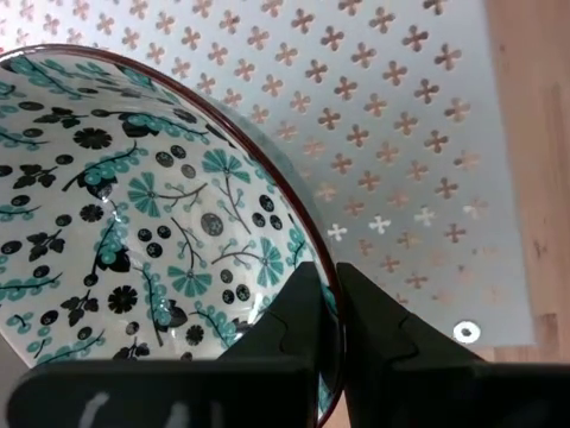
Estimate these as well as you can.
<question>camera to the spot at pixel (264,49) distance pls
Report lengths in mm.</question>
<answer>approximately 242 mm</answer>
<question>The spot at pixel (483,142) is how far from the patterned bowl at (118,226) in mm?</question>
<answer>approximately 217 mm</answer>
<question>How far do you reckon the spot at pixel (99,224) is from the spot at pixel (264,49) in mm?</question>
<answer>approximately 153 mm</answer>
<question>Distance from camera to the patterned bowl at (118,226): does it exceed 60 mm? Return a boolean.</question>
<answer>true</answer>
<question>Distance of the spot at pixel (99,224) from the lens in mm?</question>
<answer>approximately 150 mm</answer>
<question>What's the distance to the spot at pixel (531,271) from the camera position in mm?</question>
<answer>approximately 259 mm</answer>
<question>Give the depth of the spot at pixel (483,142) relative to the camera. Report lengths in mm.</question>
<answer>approximately 240 mm</answer>
